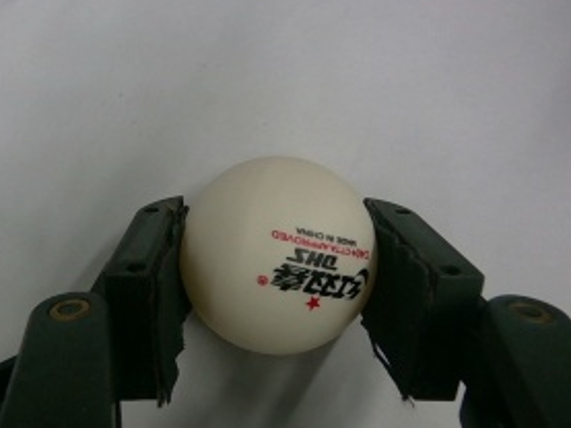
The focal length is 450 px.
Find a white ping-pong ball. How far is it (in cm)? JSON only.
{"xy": [279, 256], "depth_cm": 6.6}
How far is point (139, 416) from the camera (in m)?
0.105
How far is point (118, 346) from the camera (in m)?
0.071
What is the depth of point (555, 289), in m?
0.117
